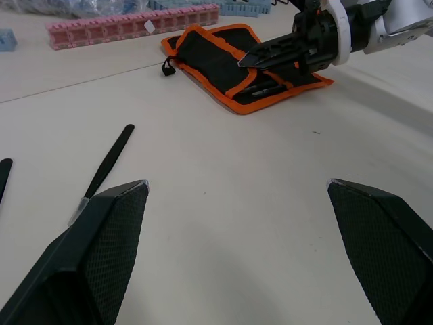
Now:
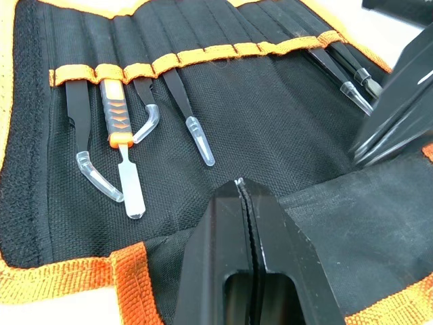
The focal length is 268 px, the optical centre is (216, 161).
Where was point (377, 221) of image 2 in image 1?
[348, 158]
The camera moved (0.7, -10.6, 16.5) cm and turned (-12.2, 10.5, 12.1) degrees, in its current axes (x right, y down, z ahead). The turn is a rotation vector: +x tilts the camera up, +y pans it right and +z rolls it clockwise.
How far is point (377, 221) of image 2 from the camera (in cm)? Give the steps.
Same point in image 1: (348, 158)
Lens distortion: small
Without the rotation = (348, 158) rotated by (12.2, -10.5, -12.1) degrees = (286, 80)
Disparity in y = 80 − 221 = -141 px
Pixels from centre = 80 − 161 = -81 px
Depth = (focal length × move down − pixels from centre × move ahead) / disparity = (268 × (-10.6) − (-81) × 16.5) / (-141) = (-2840.8 − (-1336.5)) / (-141) = -1504.3 / (-141) = 10.7 cm
